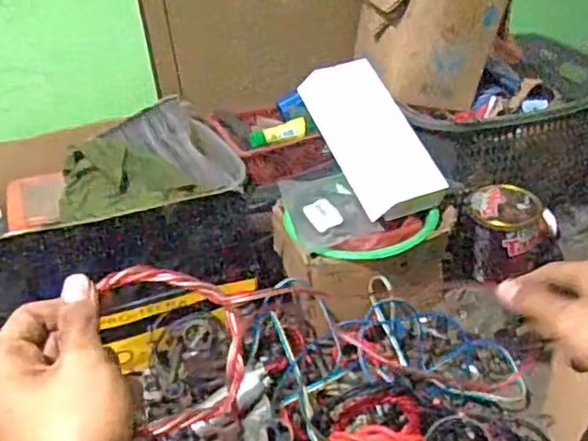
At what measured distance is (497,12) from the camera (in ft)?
3.788

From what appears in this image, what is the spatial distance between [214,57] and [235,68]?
0.062m

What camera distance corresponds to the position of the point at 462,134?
4.004 ft

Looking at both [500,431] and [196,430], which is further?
[196,430]

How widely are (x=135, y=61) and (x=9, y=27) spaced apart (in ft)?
0.741

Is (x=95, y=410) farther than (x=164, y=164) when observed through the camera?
No

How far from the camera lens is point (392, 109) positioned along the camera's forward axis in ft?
3.754

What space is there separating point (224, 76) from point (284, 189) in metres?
0.363

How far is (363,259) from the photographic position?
42.76 inches

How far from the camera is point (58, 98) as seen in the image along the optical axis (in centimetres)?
130.7

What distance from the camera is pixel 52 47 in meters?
1.267

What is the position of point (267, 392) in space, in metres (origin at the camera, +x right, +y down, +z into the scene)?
(-0.039, 0.267, 1.018)

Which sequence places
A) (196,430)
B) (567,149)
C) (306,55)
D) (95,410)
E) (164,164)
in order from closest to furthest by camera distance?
(95,410)
(196,430)
(164,164)
(567,149)
(306,55)

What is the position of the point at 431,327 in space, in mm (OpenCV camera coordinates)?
(245, 190, 1127)

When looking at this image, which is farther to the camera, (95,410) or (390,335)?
(390,335)

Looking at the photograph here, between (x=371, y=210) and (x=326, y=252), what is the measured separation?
10.6cm

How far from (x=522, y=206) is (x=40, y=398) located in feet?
3.465

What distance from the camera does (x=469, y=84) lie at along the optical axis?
1243mm

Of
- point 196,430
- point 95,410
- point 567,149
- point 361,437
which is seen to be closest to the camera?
point 95,410

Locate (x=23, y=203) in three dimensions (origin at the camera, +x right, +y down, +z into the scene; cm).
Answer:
(-50.0, -3.3, 125.6)

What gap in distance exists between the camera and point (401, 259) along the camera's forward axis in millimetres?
1104

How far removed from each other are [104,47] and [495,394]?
0.960m

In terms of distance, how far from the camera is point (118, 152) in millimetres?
1135
